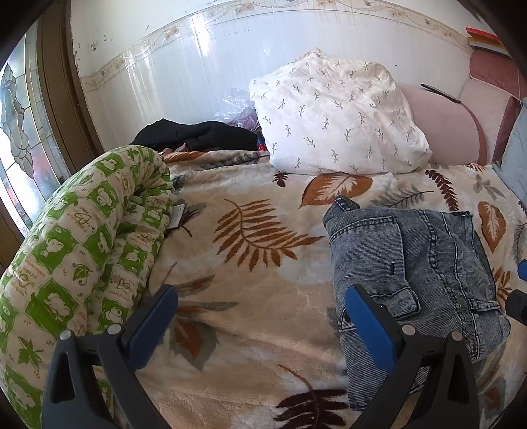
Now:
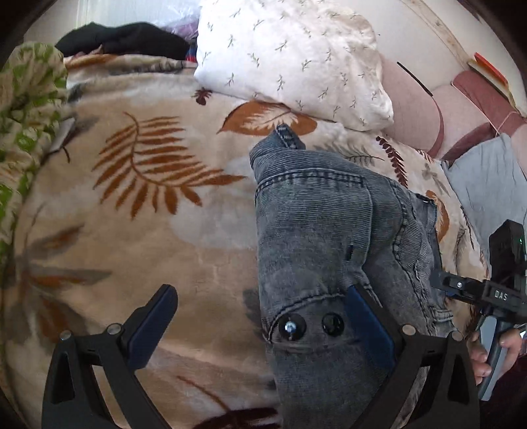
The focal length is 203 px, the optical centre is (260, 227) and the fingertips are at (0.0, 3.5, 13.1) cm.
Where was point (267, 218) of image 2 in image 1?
[336, 257]
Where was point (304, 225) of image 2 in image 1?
[357, 257]
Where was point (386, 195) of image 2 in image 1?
[414, 223]
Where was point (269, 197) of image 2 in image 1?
[336, 245]
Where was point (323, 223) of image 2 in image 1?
[370, 253]
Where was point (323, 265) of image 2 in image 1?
[373, 279]
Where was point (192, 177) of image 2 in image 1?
[287, 241]
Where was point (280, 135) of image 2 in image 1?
[338, 203]
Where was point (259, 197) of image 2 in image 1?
[331, 246]
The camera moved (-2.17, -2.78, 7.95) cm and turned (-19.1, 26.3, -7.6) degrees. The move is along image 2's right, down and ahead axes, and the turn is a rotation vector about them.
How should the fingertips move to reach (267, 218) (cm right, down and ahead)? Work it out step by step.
In image 1: (336, 257)
Lens distortion: too large to triangulate
Depth ≈ 12.5 cm
Right of the camera = (x - centre x) · depth / focal length = (267 - 260) · 12.5 / 203 = 0.4 cm
Down from the camera = (y - centre y) · depth / focal length = (218 - 227) · 12.5 / 203 = -0.6 cm
From the fingertips = (right, down, depth) - fingertips = (0.4, -0.6, 12.5) - (0.0, 3.5, 13.1) = (0.4, -4.1, -0.6) cm
Between the fingers? no
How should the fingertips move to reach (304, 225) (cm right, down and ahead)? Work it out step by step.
In image 1: (357, 257)
Lens distortion: too large to triangulate
Depth ≈ 11.7 cm
Right of the camera = (x - centre x) · depth / focal length = (304 - 260) · 11.7 / 203 = 2.5 cm
Down from the camera = (y - centre y) · depth / focal length = (225 - 227) · 11.7 / 203 = -0.1 cm
From the fingertips = (right, down, depth) - fingertips = (2.5, -0.1, 11.7) - (0.0, 3.5, 13.1) = (2.5, -3.6, -1.4) cm
Between the fingers? no
